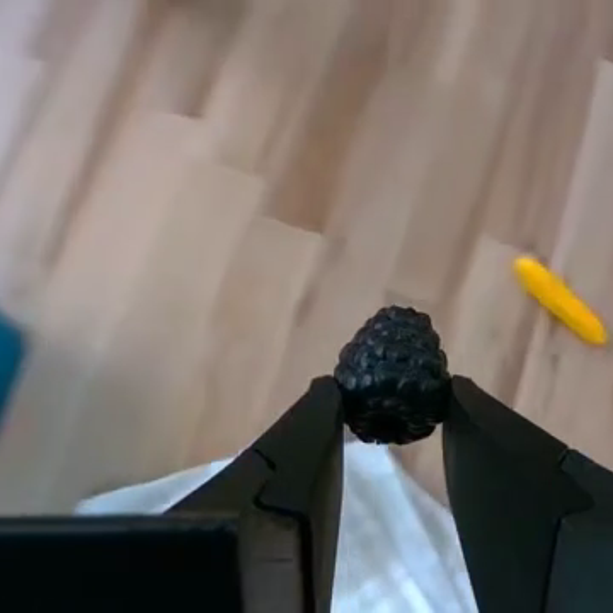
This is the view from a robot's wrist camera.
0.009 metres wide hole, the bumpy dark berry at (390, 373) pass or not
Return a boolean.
False
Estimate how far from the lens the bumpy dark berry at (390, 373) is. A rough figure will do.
About 10 centimetres.
